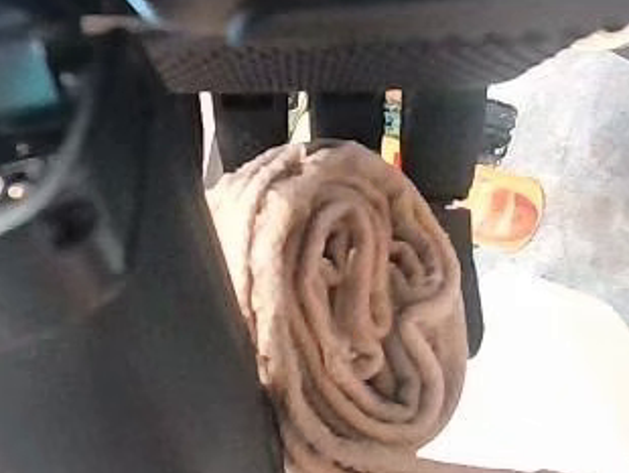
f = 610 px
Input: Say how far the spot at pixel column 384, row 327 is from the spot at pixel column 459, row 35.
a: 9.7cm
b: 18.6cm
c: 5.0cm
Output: c
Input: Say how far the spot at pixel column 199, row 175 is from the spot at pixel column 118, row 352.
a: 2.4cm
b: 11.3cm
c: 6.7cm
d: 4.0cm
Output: a
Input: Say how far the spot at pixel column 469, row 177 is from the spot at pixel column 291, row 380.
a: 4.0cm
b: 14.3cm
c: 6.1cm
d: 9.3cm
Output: c
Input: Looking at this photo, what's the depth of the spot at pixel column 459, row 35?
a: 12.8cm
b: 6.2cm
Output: b
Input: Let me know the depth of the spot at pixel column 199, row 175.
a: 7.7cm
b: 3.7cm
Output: a
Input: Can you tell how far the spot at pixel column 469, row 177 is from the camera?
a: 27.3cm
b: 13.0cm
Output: b
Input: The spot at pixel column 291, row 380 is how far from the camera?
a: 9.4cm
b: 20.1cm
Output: a
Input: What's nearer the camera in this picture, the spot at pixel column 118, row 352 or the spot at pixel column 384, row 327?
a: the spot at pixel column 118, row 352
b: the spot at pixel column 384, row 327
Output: a
